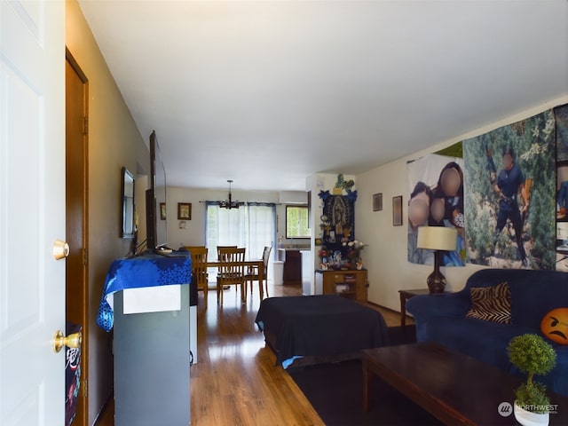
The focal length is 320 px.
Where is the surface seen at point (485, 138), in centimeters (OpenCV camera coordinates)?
(209, -77, 330)

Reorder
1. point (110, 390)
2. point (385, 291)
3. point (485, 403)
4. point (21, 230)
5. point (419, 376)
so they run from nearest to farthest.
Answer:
point (21, 230) < point (485, 403) < point (419, 376) < point (110, 390) < point (385, 291)

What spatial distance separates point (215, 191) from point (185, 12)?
643 cm

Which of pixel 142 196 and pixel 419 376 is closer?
pixel 419 376

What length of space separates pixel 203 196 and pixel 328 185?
344 centimetres

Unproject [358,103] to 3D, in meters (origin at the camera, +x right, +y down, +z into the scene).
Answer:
(0.64, -0.93, 2.71)

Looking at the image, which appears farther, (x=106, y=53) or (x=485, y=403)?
(x=106, y=53)

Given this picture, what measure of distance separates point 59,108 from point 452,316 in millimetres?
3196

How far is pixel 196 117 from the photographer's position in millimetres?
3023

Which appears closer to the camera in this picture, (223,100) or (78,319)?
(78,319)

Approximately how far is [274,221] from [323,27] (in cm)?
661

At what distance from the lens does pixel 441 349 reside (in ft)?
7.29

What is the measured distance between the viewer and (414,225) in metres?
4.37

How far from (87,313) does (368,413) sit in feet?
6.06

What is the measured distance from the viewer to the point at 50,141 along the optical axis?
833 millimetres

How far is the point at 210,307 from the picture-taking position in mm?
5102

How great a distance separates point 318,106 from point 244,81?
746 mm

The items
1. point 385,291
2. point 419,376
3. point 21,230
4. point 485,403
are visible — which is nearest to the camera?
point 21,230

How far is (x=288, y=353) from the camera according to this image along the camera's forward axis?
2.71m

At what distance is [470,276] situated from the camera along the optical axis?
129 inches

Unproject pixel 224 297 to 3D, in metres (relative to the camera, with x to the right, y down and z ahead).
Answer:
(-1.11, 1.57, 5.91)

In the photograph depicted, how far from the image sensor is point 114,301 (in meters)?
1.69

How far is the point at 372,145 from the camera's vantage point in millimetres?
4016
